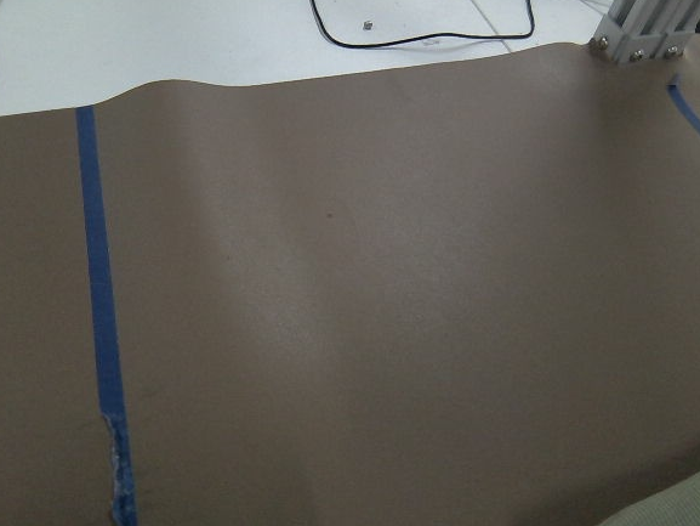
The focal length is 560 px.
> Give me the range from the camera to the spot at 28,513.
21.6 cm
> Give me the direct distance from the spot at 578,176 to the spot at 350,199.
14.7 cm
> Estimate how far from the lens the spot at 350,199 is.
32.1 cm
